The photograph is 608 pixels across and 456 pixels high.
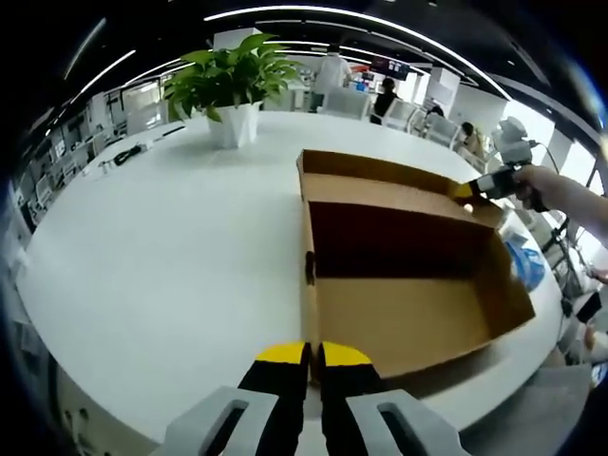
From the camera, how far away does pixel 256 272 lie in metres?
0.237

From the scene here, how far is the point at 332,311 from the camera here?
0.662 feet

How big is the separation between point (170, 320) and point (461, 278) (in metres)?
0.398

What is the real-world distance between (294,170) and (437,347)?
410mm

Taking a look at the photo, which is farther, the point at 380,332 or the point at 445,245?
the point at 445,245

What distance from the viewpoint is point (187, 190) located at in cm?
33.3

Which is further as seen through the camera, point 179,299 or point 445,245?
point 445,245

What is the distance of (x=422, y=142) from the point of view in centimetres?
85.0

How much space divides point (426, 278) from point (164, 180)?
55.5 cm

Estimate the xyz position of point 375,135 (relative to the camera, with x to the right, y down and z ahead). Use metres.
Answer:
(0.260, -0.482, 0.725)

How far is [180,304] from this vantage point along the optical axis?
0.192 m

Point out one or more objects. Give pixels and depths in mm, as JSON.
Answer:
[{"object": "box", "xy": [408, 313], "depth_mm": 202}]

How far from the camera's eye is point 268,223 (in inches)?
11.57

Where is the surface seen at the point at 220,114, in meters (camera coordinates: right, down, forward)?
(-0.237, -0.342, 0.384)

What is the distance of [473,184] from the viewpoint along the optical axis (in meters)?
0.252

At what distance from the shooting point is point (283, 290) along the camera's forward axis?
22.6 cm

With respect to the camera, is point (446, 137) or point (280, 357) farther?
point (446, 137)

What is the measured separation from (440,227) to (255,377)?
9.87 inches
